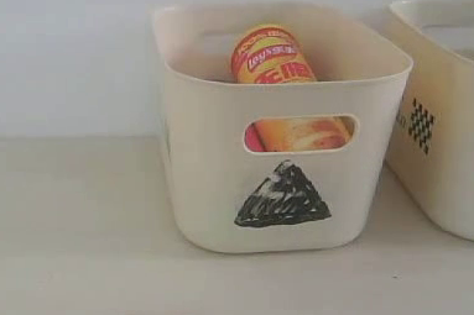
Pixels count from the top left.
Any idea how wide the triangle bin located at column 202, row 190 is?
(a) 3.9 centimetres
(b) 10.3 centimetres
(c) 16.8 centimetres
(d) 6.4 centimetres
c
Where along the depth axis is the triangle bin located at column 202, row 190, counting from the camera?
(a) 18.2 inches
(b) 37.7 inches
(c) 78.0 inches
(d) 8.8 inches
a
